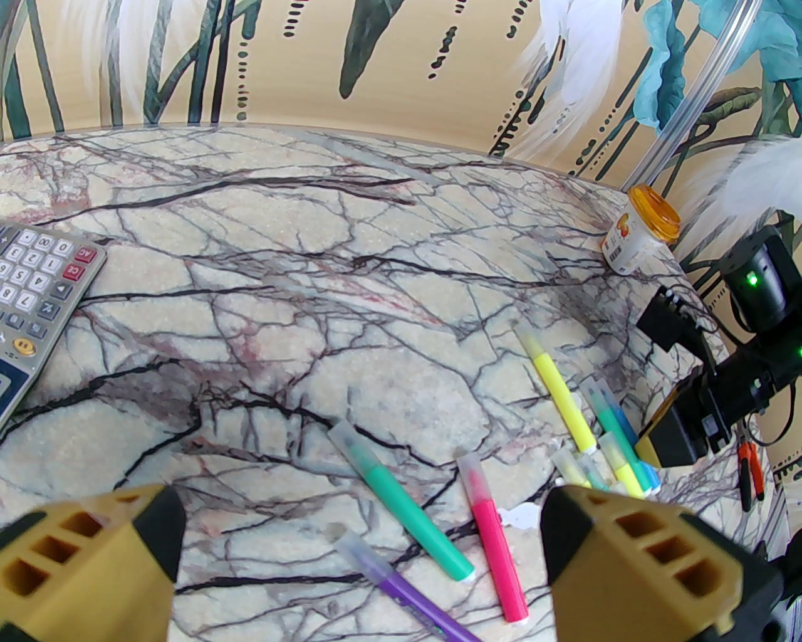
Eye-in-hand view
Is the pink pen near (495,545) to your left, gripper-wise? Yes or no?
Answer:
No
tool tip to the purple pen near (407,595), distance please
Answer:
Distance is 6.2 inches.
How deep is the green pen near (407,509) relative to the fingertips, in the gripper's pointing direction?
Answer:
3.3 inches in the pointing direction.
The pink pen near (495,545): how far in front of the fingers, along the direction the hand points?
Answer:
2.6 inches ahead.
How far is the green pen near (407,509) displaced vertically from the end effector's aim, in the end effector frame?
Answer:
Go 5.0 inches down.
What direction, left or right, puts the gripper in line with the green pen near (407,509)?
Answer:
Right, as far as I can tell.
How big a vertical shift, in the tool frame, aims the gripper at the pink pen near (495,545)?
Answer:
Offset is 6.1 inches down.
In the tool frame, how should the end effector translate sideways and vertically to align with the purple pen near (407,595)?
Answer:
The gripper should go 1.2 inches right and 5.9 inches down.
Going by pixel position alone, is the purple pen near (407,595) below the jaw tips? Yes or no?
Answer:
Yes.
